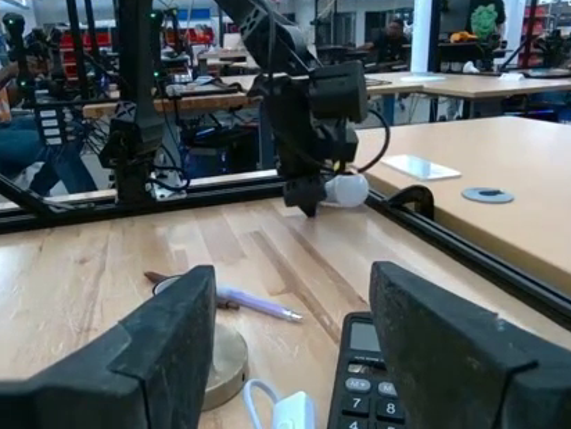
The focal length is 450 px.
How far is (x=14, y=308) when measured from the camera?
1.512 feet

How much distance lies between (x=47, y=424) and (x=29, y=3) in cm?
399.1

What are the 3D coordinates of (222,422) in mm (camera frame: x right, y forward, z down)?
(-44, 307, 143)

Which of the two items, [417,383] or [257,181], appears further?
[257,181]

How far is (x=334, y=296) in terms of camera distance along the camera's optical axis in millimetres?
470

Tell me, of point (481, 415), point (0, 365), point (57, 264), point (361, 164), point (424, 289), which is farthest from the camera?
point (361, 164)

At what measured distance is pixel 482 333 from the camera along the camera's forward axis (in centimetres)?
7.1

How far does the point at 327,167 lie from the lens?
0.636 meters

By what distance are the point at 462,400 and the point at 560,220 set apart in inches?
25.99

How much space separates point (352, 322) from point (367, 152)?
0.738m

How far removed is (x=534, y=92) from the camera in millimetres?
2390

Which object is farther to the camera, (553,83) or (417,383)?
(553,83)

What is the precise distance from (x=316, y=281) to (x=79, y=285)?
0.274m

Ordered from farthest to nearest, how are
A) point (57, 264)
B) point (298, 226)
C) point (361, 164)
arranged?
1. point (361, 164)
2. point (298, 226)
3. point (57, 264)

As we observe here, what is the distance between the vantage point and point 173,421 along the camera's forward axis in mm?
70

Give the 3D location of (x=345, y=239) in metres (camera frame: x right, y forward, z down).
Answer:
(0.080, 0.611, 0.033)

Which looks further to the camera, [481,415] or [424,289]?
[424,289]

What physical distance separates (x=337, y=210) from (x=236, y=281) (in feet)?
0.886

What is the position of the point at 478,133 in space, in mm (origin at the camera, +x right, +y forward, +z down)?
(514, 1231, -214)

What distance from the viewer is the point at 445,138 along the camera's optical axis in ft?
3.961

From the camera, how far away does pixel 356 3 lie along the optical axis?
4.662 metres

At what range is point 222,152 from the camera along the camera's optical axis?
9.239 ft

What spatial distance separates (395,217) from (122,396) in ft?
2.103
